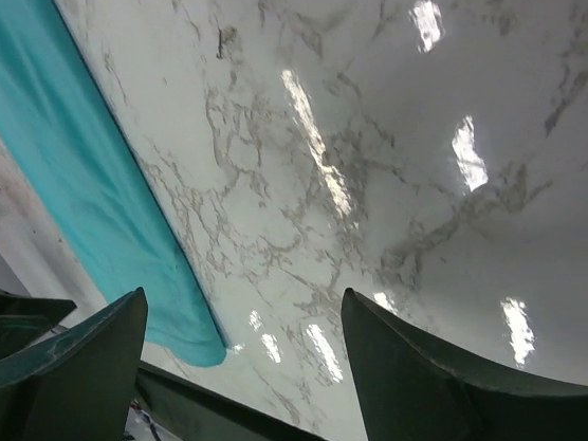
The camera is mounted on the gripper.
<question>To group a napkin with the turquoise cloth @ (3,36), which side of the photo, left or right, should it be placed on?</question>
<answer>left</answer>
<question>Pulling the turquoise cloth @ (3,36) to centre it in the picture: is the trailing edge its left or right side?</question>
<answer>left</answer>
<question>In the camera view, is neither 'the gripper is right of the marble @ (380,140)' nor 'the marble @ (380,140) is left of the gripper' false?</question>
<answer>no</answer>
